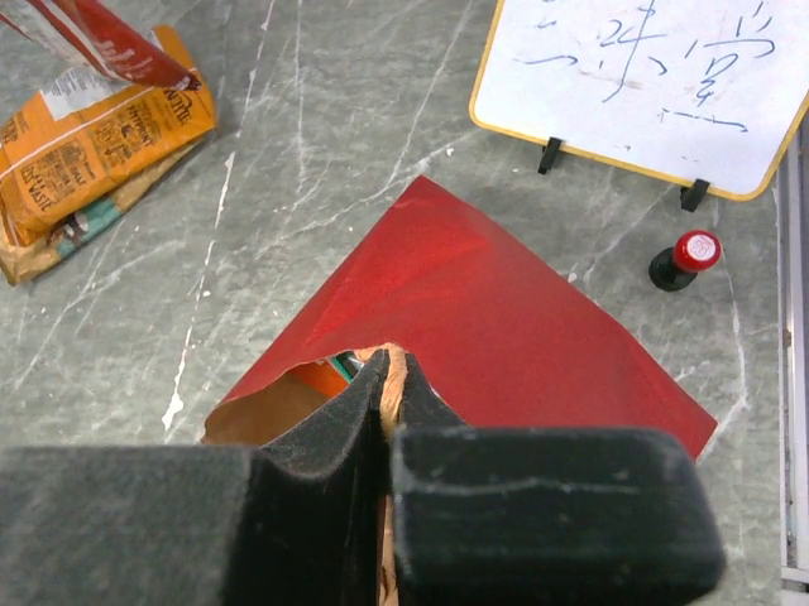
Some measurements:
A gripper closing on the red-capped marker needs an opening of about 3.1cm.
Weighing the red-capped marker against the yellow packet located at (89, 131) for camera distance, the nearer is the red-capped marker.
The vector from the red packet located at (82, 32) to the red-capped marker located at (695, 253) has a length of 58.0cm.
